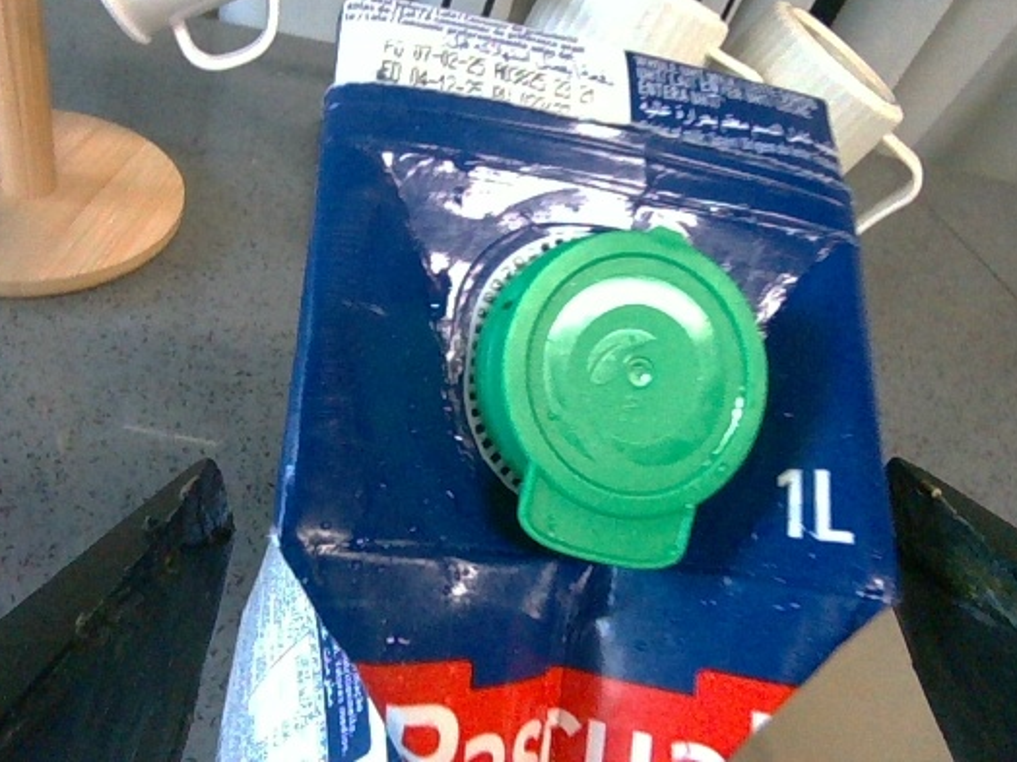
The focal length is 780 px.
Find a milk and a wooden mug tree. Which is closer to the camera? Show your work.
Milk: at (585, 415), depth ≈ 7.3 cm
Wooden mug tree: at (12, 125), depth ≈ 30.5 cm
Compare the depths: 7.3 < 30.5
Answer: milk
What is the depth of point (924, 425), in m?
0.41
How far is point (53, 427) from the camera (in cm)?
26.5
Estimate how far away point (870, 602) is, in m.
0.08
